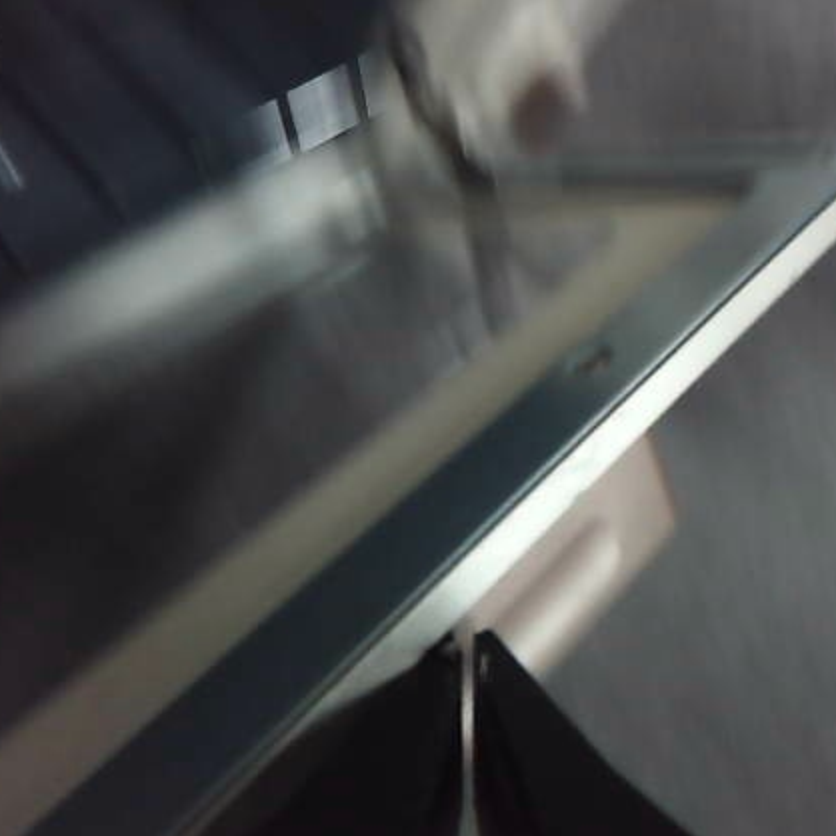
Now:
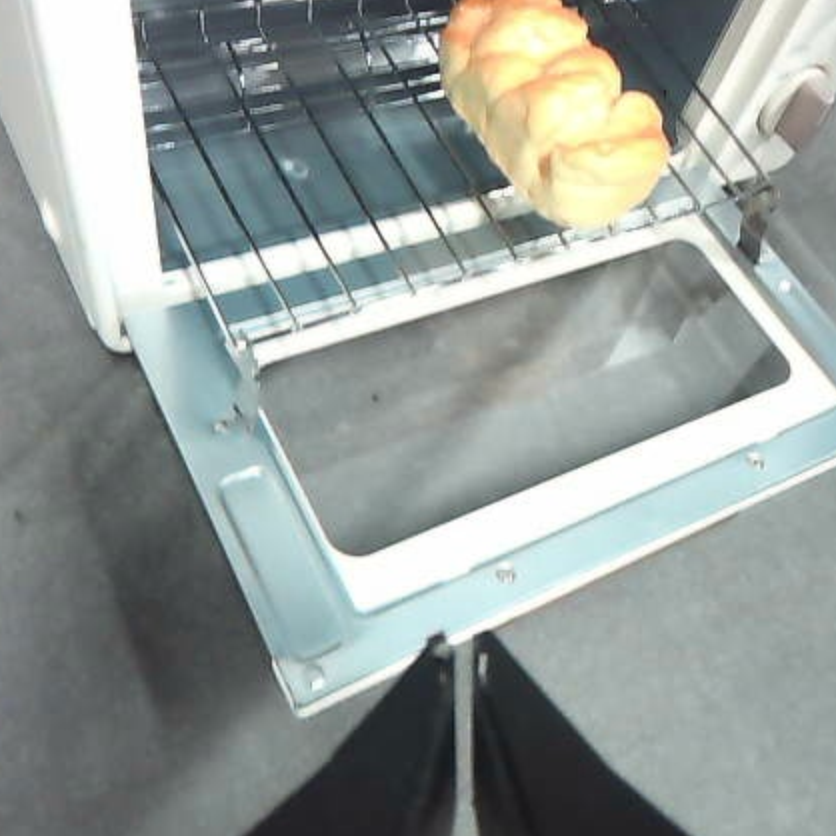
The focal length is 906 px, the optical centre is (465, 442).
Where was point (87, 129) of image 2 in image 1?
out of view
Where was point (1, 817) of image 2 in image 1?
out of view
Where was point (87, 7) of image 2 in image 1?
out of view
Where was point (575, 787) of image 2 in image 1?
on the gripper
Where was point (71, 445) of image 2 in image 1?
out of view
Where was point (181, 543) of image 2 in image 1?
out of view
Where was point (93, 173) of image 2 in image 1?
out of view
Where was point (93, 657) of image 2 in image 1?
out of view
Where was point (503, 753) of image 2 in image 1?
on the gripper
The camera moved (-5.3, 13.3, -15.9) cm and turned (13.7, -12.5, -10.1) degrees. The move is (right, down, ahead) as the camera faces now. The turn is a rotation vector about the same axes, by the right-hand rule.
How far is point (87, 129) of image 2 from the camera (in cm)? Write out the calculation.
Match in image 1: out of view, so can't triangulate
Estimated depth ≈ 26.0 cm
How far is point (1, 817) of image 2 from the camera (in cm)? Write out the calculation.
Match in image 1: out of view, so can't triangulate
Estimated depth ≈ 28.8 cm
